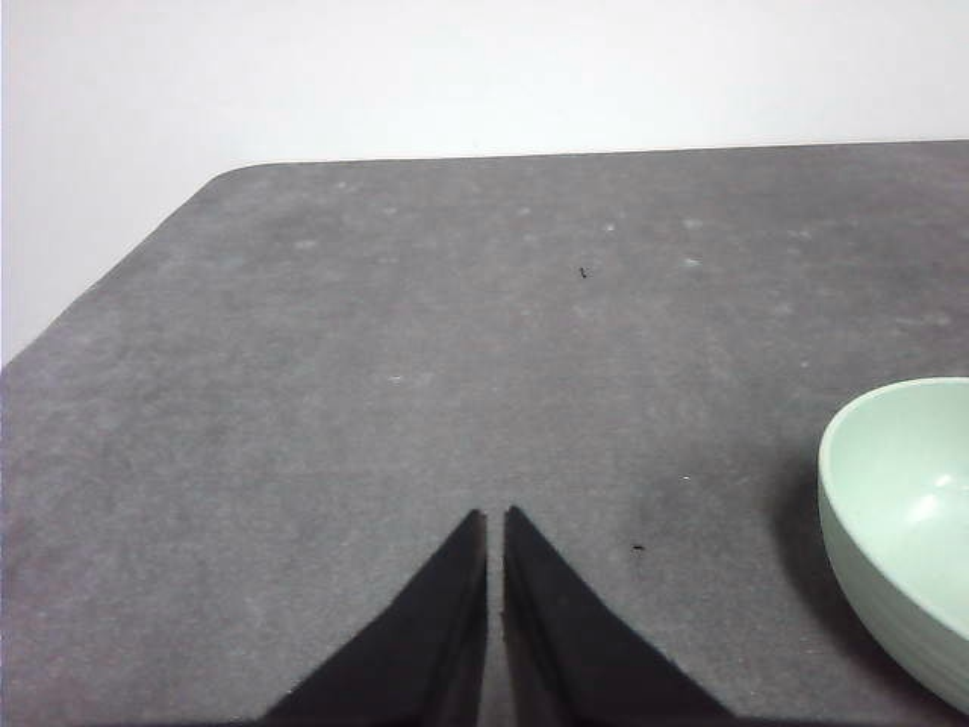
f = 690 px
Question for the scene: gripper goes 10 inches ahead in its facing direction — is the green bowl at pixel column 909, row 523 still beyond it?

no

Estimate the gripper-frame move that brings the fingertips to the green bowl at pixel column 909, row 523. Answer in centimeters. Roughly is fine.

16 centimeters to the right, 8 centimeters down and 12 centimeters forward

